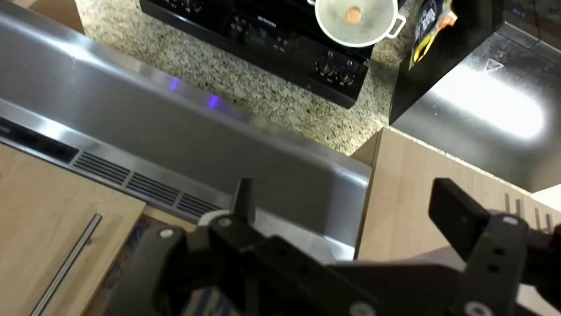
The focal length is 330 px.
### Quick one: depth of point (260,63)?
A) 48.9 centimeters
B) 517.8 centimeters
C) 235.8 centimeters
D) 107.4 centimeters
D)

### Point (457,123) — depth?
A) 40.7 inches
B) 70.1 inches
A)

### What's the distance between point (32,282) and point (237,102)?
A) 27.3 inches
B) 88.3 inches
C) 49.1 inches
A)

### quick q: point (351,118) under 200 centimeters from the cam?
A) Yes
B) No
A)

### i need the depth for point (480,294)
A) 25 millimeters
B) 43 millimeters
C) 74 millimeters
C)

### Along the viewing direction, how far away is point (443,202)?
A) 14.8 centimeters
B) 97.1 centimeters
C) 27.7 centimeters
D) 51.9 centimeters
A)

